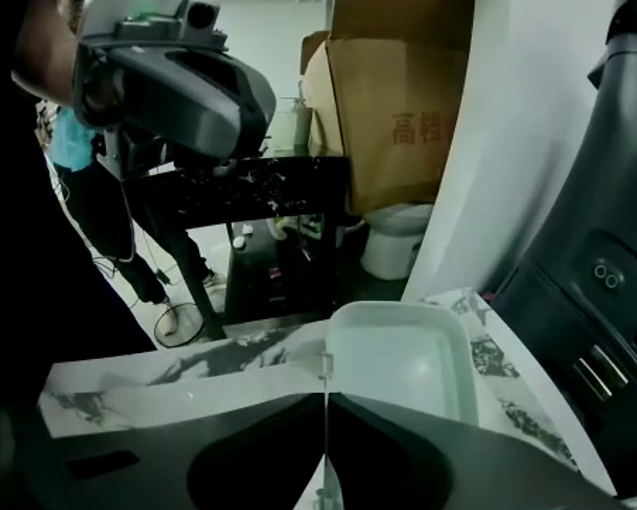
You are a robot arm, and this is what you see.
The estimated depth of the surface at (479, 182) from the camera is 15.6 inches.
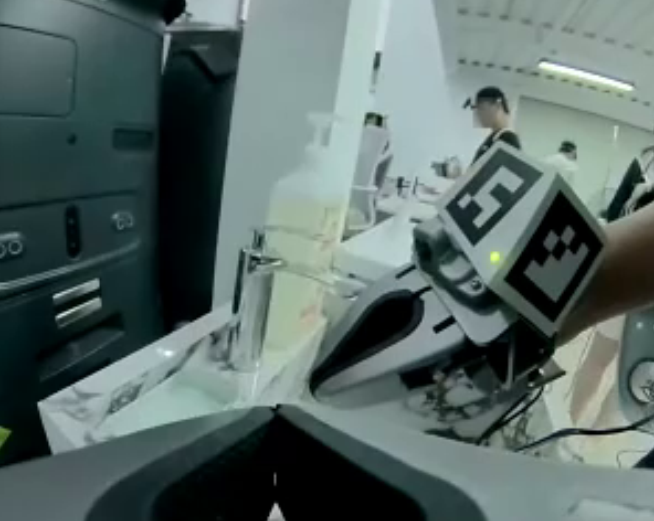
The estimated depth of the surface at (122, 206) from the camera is 21.4 inches.
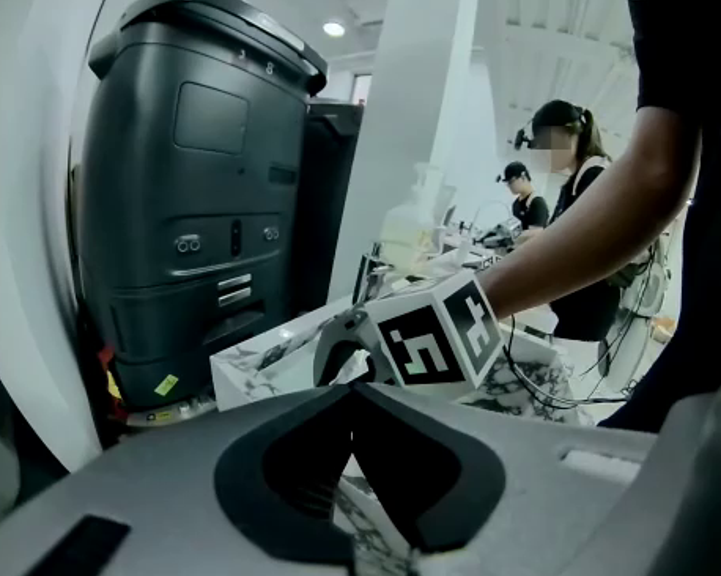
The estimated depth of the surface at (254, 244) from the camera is 22.0 inches.
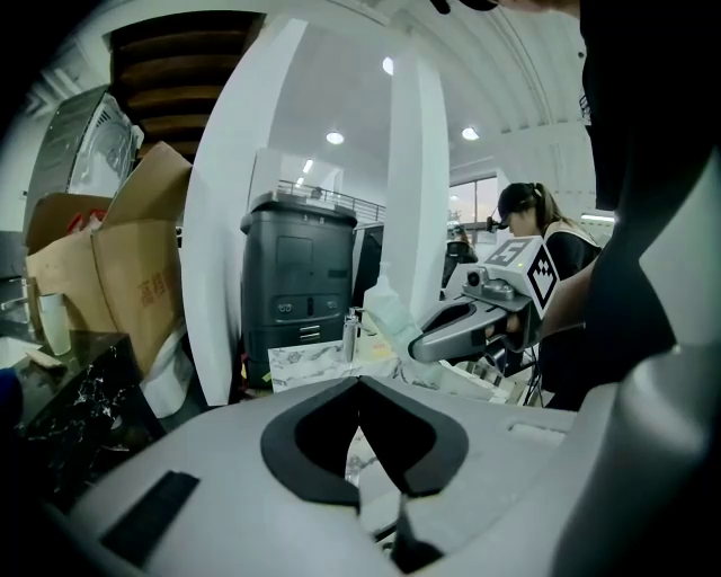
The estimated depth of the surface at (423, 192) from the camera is 24.7 inches.
